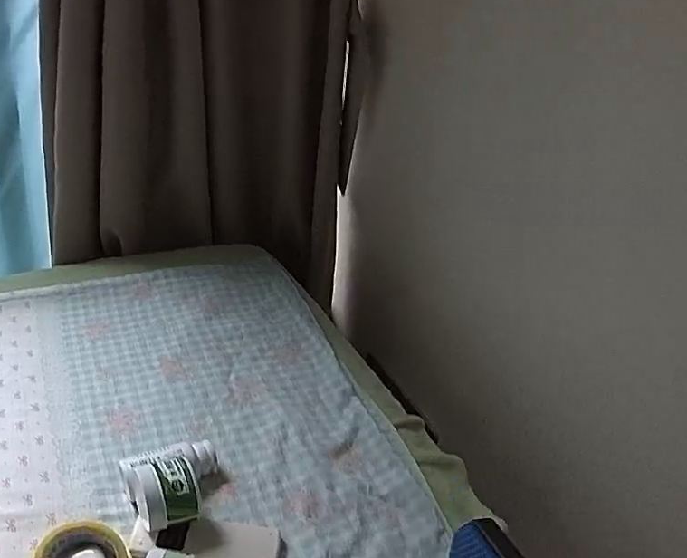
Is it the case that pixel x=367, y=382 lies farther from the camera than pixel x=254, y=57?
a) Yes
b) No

b)

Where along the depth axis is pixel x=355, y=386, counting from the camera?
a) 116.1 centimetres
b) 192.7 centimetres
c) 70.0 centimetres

c)

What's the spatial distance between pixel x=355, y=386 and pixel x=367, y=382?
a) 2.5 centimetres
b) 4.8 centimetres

a)

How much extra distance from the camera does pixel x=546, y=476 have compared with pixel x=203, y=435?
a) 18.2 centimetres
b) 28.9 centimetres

a)

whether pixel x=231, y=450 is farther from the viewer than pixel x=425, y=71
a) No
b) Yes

a)

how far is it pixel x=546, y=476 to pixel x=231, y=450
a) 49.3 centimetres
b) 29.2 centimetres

a)

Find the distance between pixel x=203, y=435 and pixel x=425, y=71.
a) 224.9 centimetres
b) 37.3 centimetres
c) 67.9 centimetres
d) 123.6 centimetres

c)

